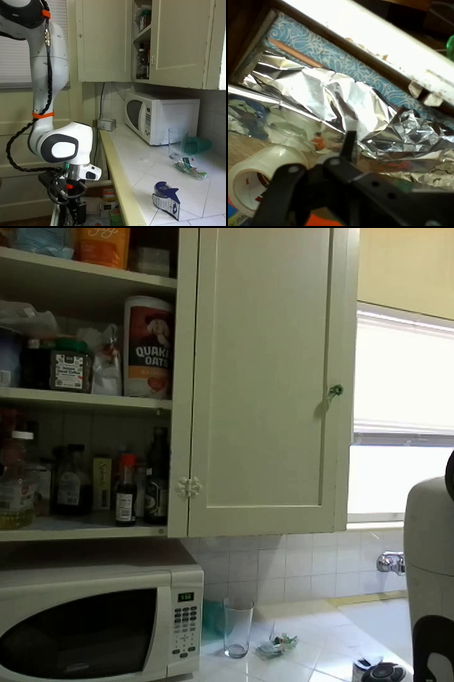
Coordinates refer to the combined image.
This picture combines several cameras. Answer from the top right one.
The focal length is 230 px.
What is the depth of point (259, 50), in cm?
24.0
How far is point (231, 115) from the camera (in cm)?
22.0
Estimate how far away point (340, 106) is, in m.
0.227
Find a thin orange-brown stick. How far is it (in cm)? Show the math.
Location: (296, 53)
Opposite edges: (267, 38), (320, 67)
Span in pixels = √((320 − 267)² + (67 − 38)²) = 60 px
True span ≈ 6.4 cm
Depth = focal length × true span ÷ span in pixels = 230 × 6.4 ÷ 60 = 24.5 cm
